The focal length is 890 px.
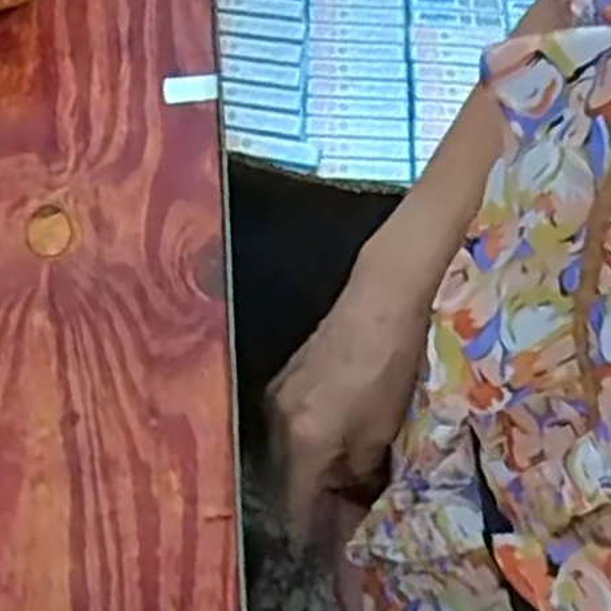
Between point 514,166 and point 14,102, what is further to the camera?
point 14,102

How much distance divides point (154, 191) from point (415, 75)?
0.397 meters

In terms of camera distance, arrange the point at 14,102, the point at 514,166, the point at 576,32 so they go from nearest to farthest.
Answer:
the point at 576,32
the point at 514,166
the point at 14,102

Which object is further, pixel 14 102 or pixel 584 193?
pixel 14 102

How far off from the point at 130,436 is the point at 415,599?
0.163 m

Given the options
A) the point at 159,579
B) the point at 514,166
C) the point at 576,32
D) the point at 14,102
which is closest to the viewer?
the point at 576,32

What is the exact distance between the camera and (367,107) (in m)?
0.782

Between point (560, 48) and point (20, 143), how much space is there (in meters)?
0.329

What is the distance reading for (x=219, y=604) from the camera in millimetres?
408

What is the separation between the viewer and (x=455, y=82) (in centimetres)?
79.8

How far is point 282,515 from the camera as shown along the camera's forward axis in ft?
3.449

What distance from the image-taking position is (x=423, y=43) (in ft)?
2.683

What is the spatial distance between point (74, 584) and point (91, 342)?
0.111 m

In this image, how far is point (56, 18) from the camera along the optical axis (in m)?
0.521

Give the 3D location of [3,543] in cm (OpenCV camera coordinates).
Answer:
(-13.7, 10.6, 41.0)

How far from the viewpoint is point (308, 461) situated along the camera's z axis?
1.618ft

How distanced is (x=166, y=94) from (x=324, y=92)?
30.7 centimetres

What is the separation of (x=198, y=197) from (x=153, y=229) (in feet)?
0.104

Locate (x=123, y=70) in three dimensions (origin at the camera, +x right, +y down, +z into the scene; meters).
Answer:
(-0.108, -0.140, 0.510)

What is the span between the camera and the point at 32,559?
409 millimetres

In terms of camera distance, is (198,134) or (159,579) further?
(198,134)

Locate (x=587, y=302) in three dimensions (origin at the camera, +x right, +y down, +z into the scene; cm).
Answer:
(8.4, -0.2, 27.7)

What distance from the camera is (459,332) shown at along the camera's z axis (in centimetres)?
31.1
